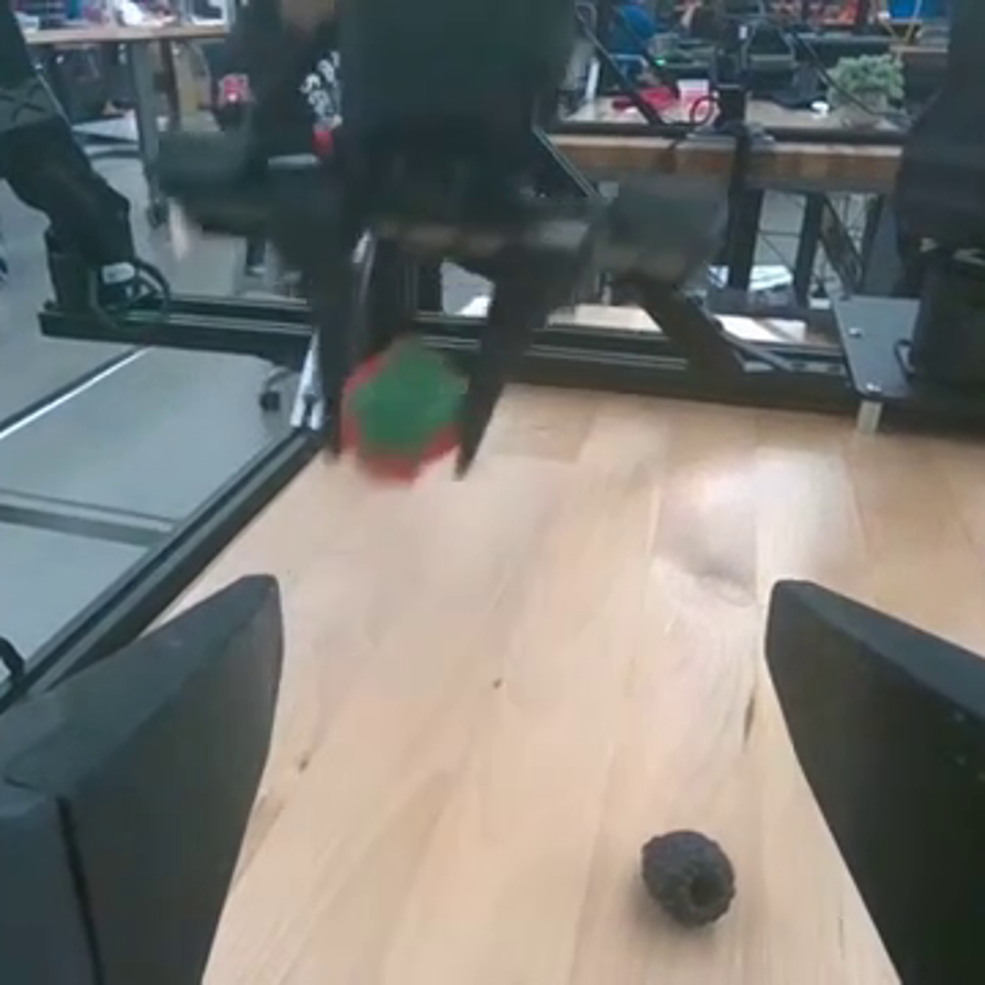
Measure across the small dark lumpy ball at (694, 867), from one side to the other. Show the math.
True span ≈ 2.2 cm
Edges: (658, 904), (716, 846)
Apparent span = √((716 - 658)² + (904 - 846)²) = 82 px
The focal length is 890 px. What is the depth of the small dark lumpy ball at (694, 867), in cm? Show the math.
Depth = focal length × true span / apparent span = 890 × 2.2 / 82 = 23.9 cm
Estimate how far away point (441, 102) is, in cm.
24.3
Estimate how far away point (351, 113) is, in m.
0.256
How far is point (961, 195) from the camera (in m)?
0.470
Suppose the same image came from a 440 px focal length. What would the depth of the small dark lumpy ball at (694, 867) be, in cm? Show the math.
Depth = focal length × true span / apparent span = 440 × 2.2 / 82 = 11.8 cm
